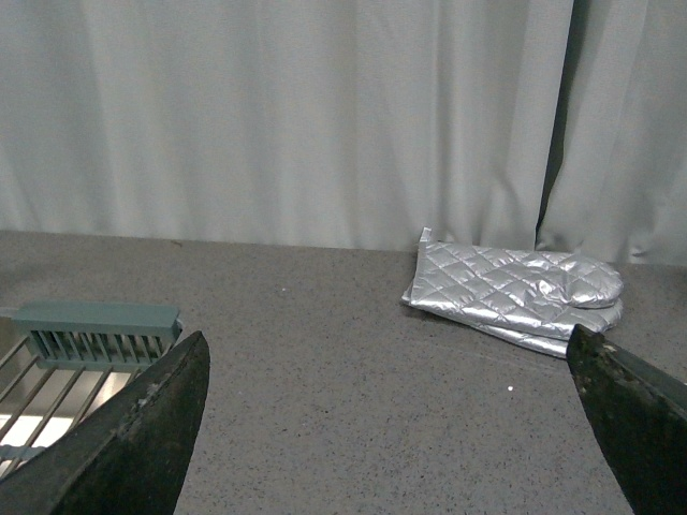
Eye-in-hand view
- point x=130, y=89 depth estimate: 55.4 centimeters
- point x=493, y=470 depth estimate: 36.1 centimeters
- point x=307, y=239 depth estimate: 65.9 centimeters
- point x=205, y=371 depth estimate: 9.6 centimeters
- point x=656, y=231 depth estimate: 61.7 centimeters
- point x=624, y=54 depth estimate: 48.9 centimeters
